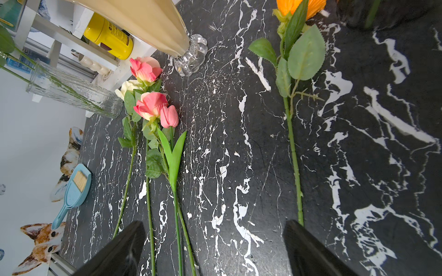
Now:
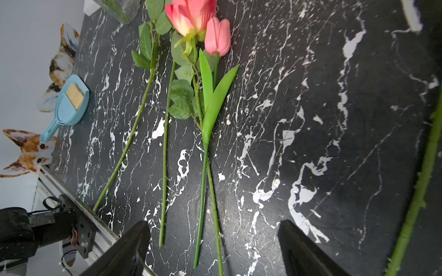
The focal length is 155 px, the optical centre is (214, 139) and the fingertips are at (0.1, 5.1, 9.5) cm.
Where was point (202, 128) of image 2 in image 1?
[169, 180]
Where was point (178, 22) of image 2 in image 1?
[144, 114]
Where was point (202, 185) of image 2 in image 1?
[177, 227]
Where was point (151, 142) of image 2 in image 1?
[139, 202]
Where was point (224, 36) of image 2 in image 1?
[171, 116]
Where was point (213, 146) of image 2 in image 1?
[180, 192]
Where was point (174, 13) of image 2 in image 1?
[139, 110]
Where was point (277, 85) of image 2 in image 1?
[210, 138]
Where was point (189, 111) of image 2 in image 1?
[159, 170]
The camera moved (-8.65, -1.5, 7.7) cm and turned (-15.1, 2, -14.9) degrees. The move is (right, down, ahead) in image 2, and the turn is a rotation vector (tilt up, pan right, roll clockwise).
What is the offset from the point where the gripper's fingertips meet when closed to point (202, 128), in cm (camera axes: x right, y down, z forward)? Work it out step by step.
Same point in image 1: (169, 180)
Lens distortion: small
With the camera's turn undone = (169, 180) rotated by (15.1, -2, 14.9) degrees = (161, 126)
Parallax in x = 161 − 202 = -41 px
Pixels from centre = 161 − 214 = -53 px
Depth = (focal length × move right − pixels from centre × move ahead) / parallax = (155 × (-8.65) − (-53) × 7.7) / (-41) = (-1340.75 − (-408.1)) / (-41) = -932.65 / (-41) = 22.7 cm
Right of the camera = (x − centre x) × depth / focal length = (202 − 214) × 22.7 / 155 = -1.8 cm
Down from the camera = (y − centre y) × depth / focal length = (128 − 139) × 22.7 / 155 = -1.6 cm
From the fingertips = (right, down, depth) − fingertips = (-1.8, -1.6, 22.7) − (0.1, 5.1, 9.5) = (-1.9, -6.7, 13.2) cm
Would closing now pinch that exact spot? no
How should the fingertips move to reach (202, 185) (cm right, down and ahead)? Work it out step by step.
Same point in image 1: (177, 227)
Lens distortion: small
With the camera's turn undone = (177, 227) rotated by (15.1, -2, 14.9) degrees = (160, 168)
Parallax in x = 160 − 202 = -42 px
Pixels from centre = 160 − 214 = -54 px
Depth = (focal length × move right − pixels from centre × move ahead) / parallax = (155 × (-8.65) − (-54) × 7.7) / (-42) = (-1340.75 − (-415.8)) / (-42) = -924.95 / (-42) = 22.0 cm
Right of the camera ≈ -1.8 cm
Down from the camera ≈ 6.1 cm
From the fingertips = (right, down, depth) − fingertips = (-1.8, 6.1, 22.0) − (0.1, 5.1, 9.5) = (-1.9, 1.0, 12.5) cm
Would closing now pinch that exact spot? no
